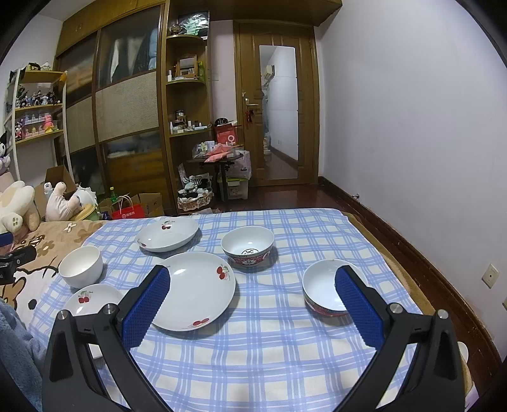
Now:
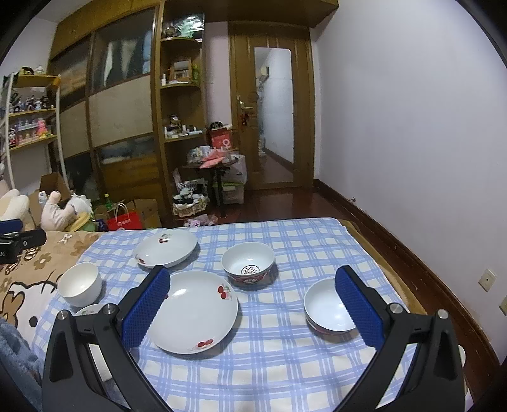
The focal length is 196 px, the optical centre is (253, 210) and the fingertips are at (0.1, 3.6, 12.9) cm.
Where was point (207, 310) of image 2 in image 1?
[205, 291]
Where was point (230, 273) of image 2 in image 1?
[229, 253]
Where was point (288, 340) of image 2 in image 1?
[286, 321]
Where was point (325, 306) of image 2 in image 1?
[324, 287]
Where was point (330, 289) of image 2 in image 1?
[330, 271]
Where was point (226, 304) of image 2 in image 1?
[224, 284]
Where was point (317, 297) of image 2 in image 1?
[316, 278]
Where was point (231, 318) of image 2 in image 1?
[228, 298]
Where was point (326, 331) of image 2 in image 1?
[325, 311]
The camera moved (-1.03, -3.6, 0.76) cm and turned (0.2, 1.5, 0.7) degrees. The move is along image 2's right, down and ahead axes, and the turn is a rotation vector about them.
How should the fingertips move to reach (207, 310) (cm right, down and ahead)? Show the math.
Match in image 1: (205, 291)
Lens distortion: too large to triangulate
Estimated depth: about 32.3 cm
Right of the camera: about -8.5 cm
Down from the camera: about 18.7 cm
From the fingertips = (right, down, depth) - fingertips = (-8.5, 18.7, 32.3) - (0.1, 3.6, 12.9) = (-8.6, 15.1, 19.4) cm
If I closed now, would that point be between the fingertips? no
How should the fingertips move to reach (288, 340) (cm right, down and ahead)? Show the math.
Match in image 1: (286, 321)
Lens distortion: too large to triangulate
Estimated depth: about 26.3 cm
Right of the camera: about 5.7 cm
Down from the camera: about 21.1 cm
From the fingertips = (right, down, depth) - fingertips = (5.7, 21.1, 26.3) - (0.1, 3.6, 12.9) = (5.6, 17.5, 13.4) cm
If I closed now, would that point be between the fingertips? no
